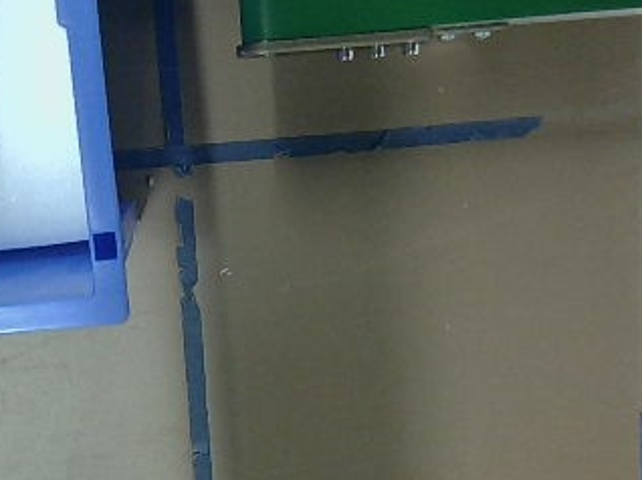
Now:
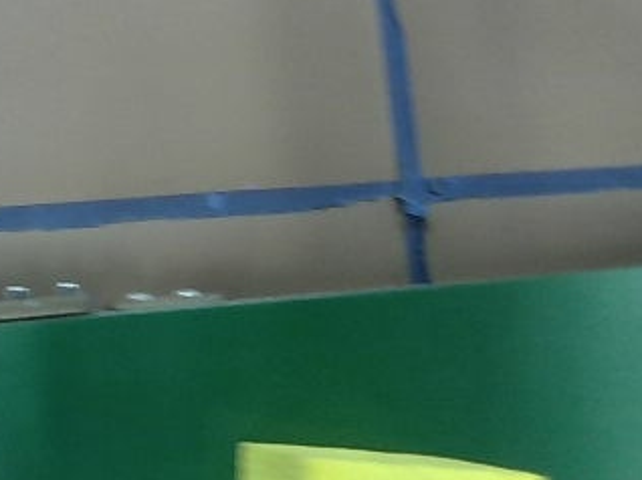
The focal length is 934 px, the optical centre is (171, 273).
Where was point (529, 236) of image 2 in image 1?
out of view
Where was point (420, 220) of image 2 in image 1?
out of view
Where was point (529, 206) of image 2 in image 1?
out of view
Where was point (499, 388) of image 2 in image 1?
out of view
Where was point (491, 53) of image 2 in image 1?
out of view
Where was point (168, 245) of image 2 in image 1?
out of view
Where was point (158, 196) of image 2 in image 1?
out of view
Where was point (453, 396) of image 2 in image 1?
out of view
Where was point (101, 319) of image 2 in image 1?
out of view
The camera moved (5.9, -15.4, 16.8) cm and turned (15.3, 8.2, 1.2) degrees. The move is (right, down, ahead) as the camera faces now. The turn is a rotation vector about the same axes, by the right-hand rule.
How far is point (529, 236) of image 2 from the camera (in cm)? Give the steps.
Same point in image 1: out of view, so can't triangulate
Depth by eye ≈ 36.5 cm
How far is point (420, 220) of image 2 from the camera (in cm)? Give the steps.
Same point in image 1: out of view, so can't triangulate
Depth by eye ≈ 35.9 cm
